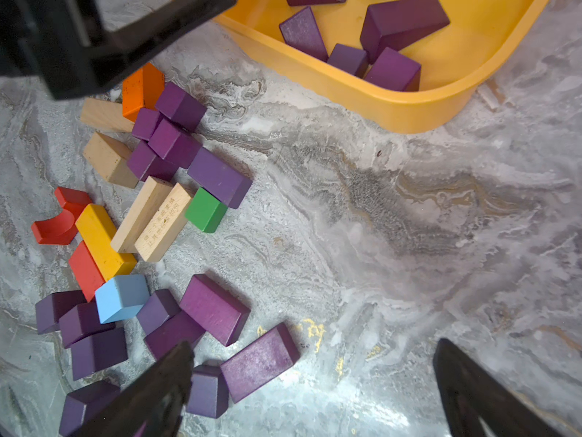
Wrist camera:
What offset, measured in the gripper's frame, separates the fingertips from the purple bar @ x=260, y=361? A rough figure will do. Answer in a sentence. The fingertips need to go 1 inch left, 3 inches down and 2 inches forward.
